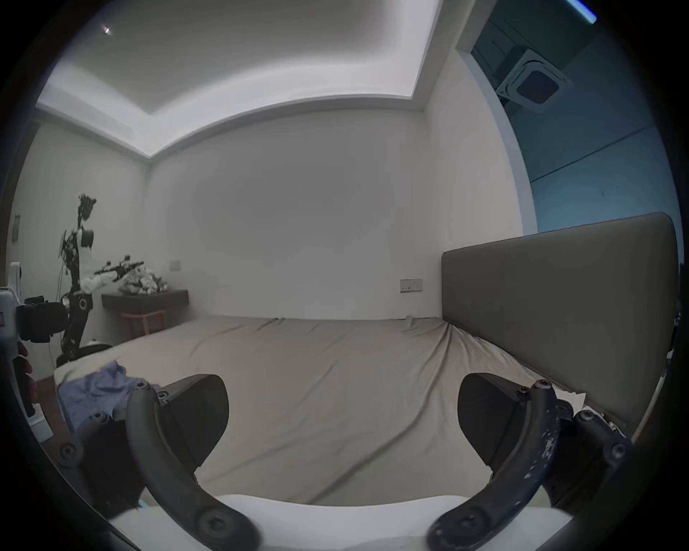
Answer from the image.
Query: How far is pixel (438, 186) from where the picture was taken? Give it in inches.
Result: 56.9
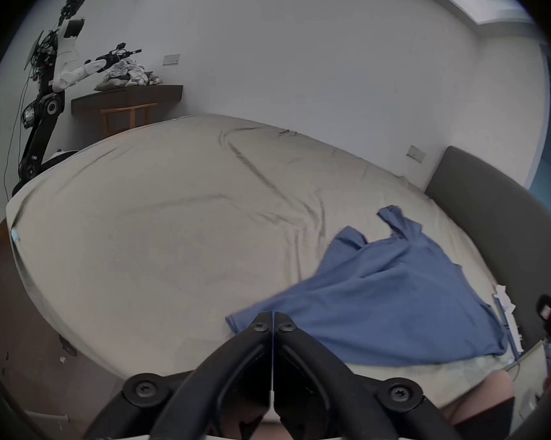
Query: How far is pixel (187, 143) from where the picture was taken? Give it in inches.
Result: 24.5
